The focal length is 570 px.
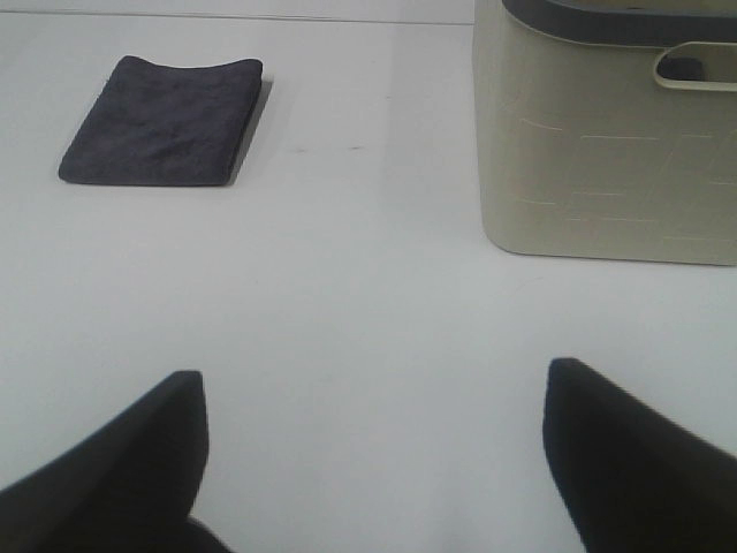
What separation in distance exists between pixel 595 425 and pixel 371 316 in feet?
1.090

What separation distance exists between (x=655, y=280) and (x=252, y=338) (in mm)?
306

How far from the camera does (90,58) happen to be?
65.5 cm

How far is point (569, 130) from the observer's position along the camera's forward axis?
1.180ft

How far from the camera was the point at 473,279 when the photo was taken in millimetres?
447

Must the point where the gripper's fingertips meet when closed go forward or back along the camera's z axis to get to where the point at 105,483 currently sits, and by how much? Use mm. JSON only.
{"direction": "back", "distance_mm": 43}

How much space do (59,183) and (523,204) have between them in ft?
1.330

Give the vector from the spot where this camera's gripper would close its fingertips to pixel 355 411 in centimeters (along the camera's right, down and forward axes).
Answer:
(-0.9, 7.1, 25.9)

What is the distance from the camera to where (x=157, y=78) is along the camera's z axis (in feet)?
1.945

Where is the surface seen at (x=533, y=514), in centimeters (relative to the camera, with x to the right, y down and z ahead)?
(9.6, 15.0, 33.8)

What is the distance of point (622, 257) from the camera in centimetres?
44.9

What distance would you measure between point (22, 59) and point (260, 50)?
0.877 feet

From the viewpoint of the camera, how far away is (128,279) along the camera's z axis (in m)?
0.453

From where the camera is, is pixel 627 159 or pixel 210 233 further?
pixel 210 233

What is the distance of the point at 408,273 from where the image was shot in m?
0.452

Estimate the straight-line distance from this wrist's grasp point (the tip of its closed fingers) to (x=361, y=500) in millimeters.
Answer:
251

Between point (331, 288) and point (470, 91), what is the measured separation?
28.6 centimetres

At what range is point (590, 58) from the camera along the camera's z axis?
32.0 cm

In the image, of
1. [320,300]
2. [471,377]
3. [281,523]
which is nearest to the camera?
[281,523]

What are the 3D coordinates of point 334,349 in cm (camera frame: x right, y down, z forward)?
(-2.4, 6.6, 41.0)

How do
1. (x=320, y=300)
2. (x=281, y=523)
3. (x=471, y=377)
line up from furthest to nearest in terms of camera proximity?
(x=320, y=300) → (x=471, y=377) → (x=281, y=523)

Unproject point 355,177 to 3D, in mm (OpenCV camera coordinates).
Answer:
(-12, -72, 522)

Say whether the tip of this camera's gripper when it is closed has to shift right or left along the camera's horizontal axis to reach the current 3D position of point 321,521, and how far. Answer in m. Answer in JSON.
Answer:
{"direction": "left", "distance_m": 0.028}

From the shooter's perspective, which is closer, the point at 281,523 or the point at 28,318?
the point at 281,523

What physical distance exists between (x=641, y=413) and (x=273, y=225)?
416 millimetres

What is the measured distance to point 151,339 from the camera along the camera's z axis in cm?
41.8

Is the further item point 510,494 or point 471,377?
point 471,377
